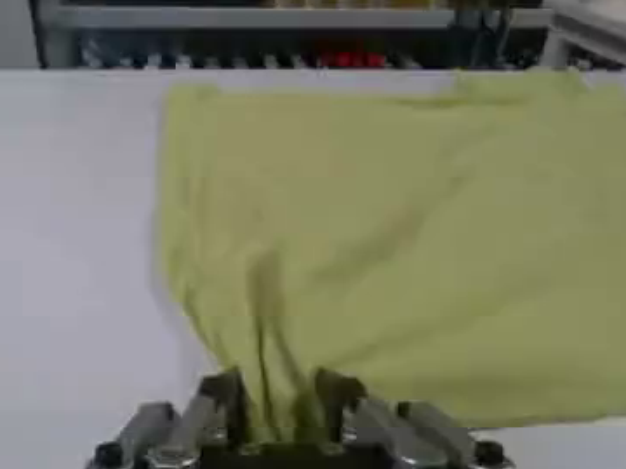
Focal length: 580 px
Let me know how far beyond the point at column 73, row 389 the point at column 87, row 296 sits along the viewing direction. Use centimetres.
4.9 centimetres
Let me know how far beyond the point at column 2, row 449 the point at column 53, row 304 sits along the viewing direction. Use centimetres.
6.6 centimetres
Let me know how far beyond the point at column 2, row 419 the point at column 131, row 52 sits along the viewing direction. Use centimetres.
106.2 centimetres
